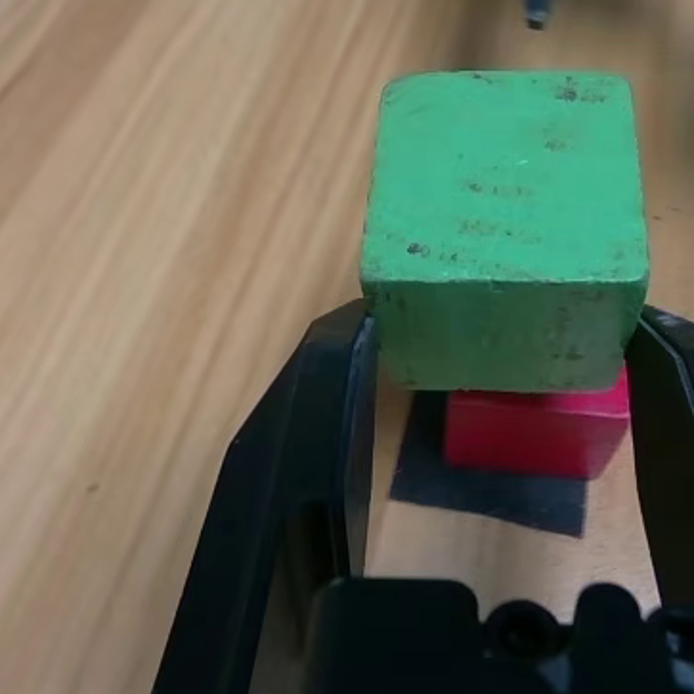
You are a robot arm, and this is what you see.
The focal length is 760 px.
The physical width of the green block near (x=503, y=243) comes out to 3.9 cm.
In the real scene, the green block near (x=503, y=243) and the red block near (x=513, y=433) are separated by 7.9 cm, point to point.
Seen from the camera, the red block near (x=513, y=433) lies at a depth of 17.3 cm.
